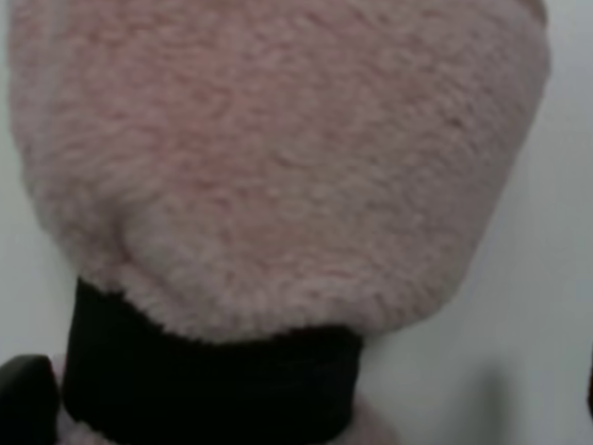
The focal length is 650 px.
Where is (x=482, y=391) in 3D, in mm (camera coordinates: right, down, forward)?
(39, 35, 137)

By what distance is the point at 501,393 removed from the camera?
137mm

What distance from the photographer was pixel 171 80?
0.093 m

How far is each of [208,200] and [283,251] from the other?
0.047ft

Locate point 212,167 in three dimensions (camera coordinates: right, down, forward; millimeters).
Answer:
(-12, -8, 94)

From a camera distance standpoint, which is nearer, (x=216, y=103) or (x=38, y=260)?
(x=216, y=103)

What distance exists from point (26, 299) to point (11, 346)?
0.011m

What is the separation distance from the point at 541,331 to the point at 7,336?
0.116 meters

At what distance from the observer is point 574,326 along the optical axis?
13.4cm

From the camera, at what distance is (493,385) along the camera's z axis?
0.137 meters

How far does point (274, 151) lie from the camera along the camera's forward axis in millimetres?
95

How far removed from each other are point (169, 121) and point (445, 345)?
7.8 cm

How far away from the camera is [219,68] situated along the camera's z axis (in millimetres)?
93

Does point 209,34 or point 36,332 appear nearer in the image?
point 209,34

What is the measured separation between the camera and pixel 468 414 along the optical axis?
13.8cm

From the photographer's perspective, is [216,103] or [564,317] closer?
[216,103]

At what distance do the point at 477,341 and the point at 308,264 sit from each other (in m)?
0.054

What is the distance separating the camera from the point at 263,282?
0.328 ft

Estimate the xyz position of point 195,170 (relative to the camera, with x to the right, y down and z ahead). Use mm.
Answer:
(-15, -8, 94)

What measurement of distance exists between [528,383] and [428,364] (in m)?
0.021

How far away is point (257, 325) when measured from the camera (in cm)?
10.2
